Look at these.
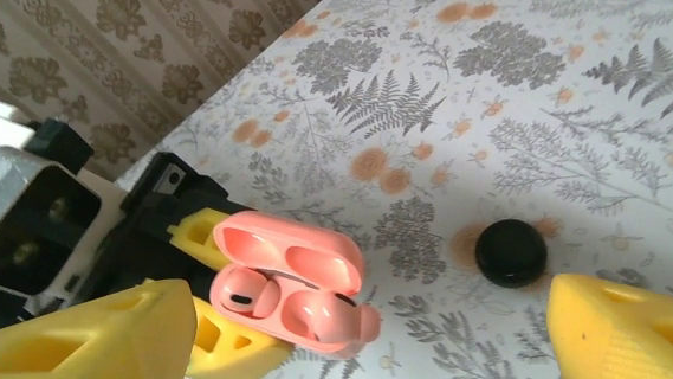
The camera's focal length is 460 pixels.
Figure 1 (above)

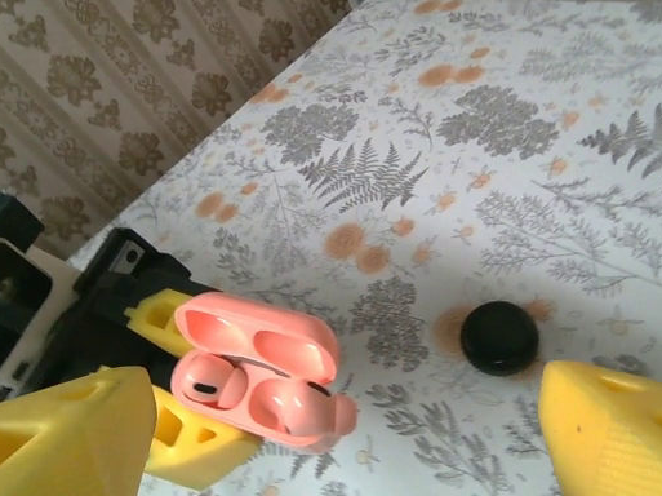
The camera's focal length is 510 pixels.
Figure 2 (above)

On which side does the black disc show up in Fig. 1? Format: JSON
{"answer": "right"}
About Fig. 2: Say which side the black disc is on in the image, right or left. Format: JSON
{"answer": "right"}
